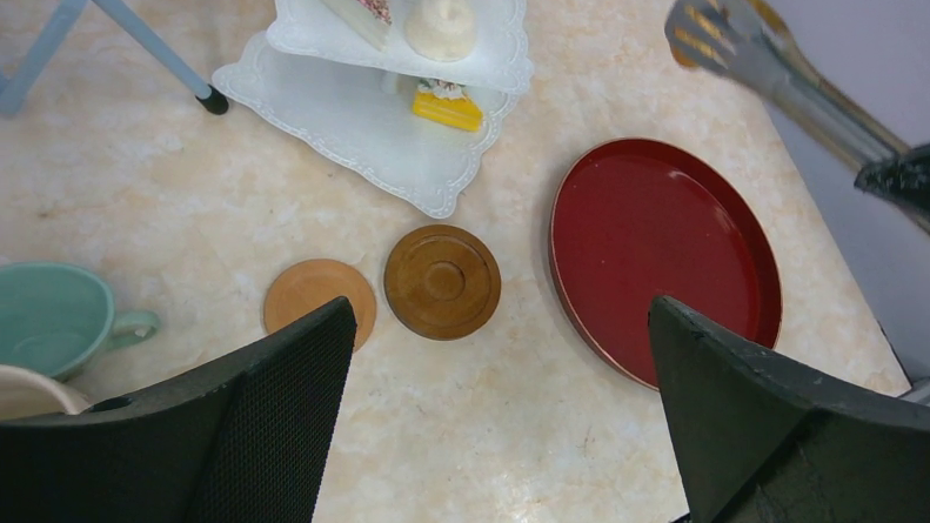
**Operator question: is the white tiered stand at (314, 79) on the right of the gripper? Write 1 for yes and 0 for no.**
0

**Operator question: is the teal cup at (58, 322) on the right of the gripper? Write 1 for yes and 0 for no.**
0

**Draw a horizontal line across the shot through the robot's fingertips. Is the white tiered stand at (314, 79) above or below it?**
The white tiered stand at (314, 79) appears above the robot's fingertips in the shot.

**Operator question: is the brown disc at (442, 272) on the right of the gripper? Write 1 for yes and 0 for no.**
0

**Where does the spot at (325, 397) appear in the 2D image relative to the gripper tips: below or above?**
In the 2D image, the spot at (325, 397) is below the gripper tips.

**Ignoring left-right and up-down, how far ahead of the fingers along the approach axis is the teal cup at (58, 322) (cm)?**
Close to 10.0 centimetres.

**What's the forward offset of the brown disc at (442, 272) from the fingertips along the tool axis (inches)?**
8.1 inches along the approach axis.

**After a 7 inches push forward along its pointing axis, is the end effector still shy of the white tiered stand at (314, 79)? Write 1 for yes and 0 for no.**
1

